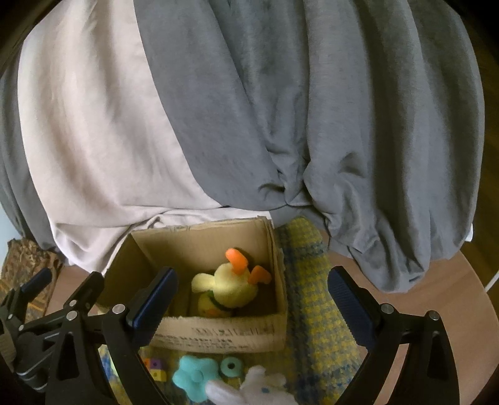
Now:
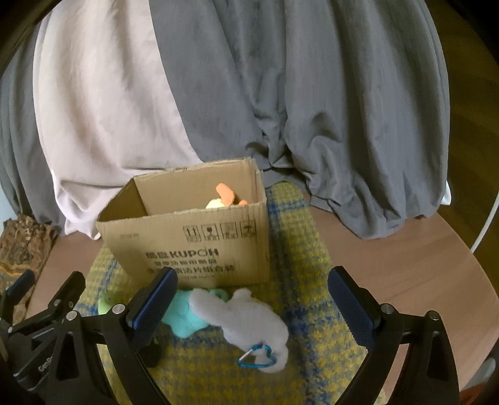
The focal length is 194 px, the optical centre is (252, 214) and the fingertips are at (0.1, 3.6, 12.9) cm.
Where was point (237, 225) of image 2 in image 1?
[253, 329]
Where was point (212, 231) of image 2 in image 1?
[225, 332]
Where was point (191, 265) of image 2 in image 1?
[203, 344]
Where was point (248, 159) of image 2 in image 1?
[263, 219]
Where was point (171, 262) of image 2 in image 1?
[181, 341]
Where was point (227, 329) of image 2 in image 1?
out of view
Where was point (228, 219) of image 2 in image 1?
[243, 326]
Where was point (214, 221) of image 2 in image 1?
[227, 327]
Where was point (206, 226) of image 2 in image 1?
[218, 329]
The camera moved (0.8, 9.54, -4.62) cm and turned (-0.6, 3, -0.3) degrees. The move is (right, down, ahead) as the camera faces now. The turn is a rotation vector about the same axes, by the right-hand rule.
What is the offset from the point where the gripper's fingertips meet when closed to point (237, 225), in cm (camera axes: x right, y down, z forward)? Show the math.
Same point in image 1: (253, 329)
Lens distortion: too large to triangulate
Estimated depth: about 20.6 cm
Right of the camera = (x - centre x) * depth / focal length = (237 - 252) * 20.6 / 194 = -1.6 cm
Down from the camera = (y - centre y) * depth / focal length = (225 - 214) * 20.6 / 194 = 1.2 cm
From the fingertips = (right, down, depth) - fingertips = (-1.6, 1.2, 20.6) - (0.1, 3.6, 12.9) = (-1.7, -2.4, 7.7) cm
Would closing now pinch that exact spot? no
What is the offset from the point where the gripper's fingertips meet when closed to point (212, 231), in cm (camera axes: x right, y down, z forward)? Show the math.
Same point in image 1: (225, 332)
Lens distortion: too large to triangulate
Estimated depth: about 20.9 cm
Right of the camera: about -4.3 cm
Down from the camera: about 2.0 cm
From the fingertips = (right, down, depth) - fingertips = (-4.3, 2.0, 20.9) - (0.1, 3.6, 12.9) = (-4.4, -1.6, 8.0) cm
Would closing now pinch that exact spot? no
